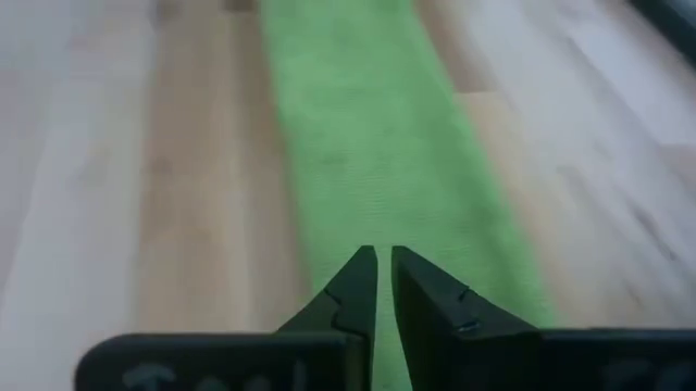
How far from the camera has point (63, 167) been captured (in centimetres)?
15.8

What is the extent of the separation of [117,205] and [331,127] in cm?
10.7

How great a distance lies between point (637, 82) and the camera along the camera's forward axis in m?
0.26

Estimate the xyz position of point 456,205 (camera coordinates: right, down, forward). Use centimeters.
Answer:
(5.4, 0.5, 17.9)

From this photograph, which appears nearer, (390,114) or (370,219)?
(370,219)

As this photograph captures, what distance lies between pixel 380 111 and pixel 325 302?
15.5 cm

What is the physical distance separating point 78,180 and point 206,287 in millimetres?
78

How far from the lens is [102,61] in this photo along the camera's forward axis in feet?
0.63

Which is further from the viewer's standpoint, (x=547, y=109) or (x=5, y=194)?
(x=547, y=109)

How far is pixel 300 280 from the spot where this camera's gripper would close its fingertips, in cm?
5.2

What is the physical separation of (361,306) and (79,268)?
0.13 m

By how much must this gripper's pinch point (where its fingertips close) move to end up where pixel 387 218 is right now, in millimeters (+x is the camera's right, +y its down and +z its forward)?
(8, -8, 60)

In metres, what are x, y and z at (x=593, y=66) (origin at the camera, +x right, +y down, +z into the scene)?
(0.182, -0.097, 0.262)

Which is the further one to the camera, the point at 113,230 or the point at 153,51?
the point at 153,51

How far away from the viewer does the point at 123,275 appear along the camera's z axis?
13.8 centimetres

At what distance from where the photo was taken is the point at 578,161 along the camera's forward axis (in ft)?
0.68

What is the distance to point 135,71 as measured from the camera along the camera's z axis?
193 millimetres

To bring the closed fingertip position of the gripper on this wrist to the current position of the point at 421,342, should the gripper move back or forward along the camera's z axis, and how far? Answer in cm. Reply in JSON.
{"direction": "back", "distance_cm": 2.9}

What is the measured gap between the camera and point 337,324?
0.06m

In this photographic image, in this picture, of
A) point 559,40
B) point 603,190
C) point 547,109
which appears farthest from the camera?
point 559,40

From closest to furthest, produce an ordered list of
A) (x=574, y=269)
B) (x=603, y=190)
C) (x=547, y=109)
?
(x=574, y=269) → (x=603, y=190) → (x=547, y=109)

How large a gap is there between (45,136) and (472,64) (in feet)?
0.81

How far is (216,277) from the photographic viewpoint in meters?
0.14

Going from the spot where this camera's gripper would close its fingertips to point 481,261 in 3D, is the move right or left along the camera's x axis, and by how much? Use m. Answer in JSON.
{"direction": "right", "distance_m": 0.051}

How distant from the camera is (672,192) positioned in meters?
0.21

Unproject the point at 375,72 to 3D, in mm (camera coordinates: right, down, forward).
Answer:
(16, -78, 222)

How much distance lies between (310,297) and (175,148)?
98mm
